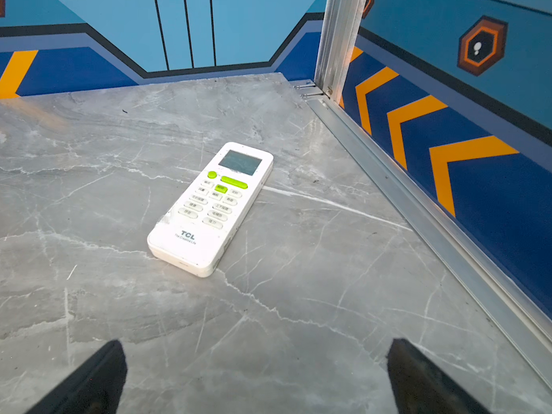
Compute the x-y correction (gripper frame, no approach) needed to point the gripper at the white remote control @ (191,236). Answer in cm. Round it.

The gripper should go 5 centimeters to the left and 3 centimeters down.

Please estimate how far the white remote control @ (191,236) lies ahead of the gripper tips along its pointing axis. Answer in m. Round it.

Looks like 0.11 meters.

